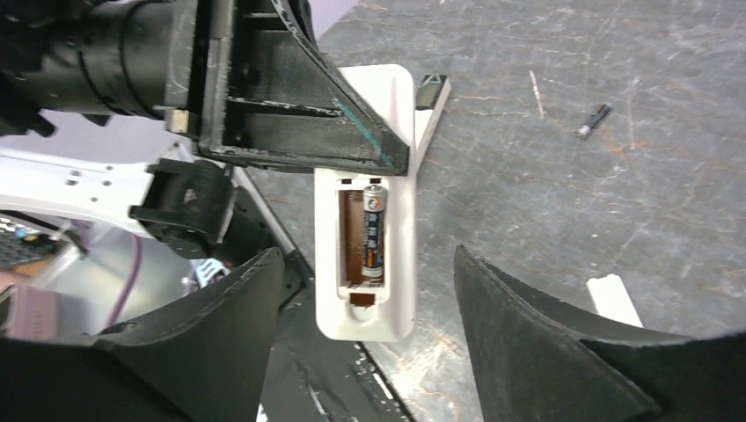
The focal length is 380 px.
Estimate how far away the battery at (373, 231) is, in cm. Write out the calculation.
True size ≈ 4.3 cm
Opposite edges: (373, 278), (374, 185)
Apparent size = √((374 - 373)² + (278 - 185)²) = 93 px
Distance from the camera = focal length × true size / apparent size = 380 × 4.3 / 93 = 17.6 cm
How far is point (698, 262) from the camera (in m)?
0.286
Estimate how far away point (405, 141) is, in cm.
17.5
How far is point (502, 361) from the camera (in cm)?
9.5
